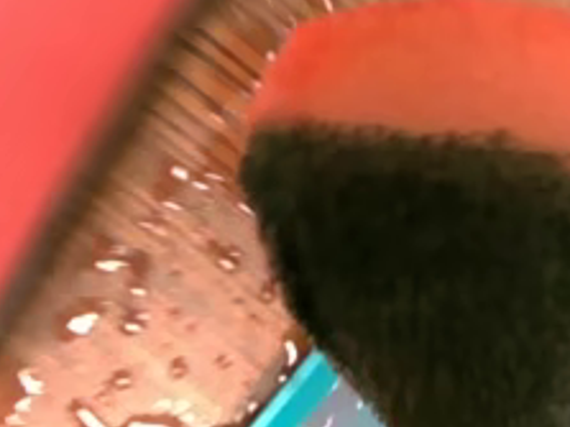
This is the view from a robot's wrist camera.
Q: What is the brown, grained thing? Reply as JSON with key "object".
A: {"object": "wooden surface"}
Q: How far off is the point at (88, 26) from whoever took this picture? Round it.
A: 25 centimeters.
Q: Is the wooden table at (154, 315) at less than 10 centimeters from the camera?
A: Nope.
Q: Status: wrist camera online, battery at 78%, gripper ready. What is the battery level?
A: The battery is at 78%.
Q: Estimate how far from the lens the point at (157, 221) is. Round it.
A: 26 centimeters.
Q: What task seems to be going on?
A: A wet surface seems to be getting wiped or scrubbed.
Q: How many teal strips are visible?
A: There is one teal strip.
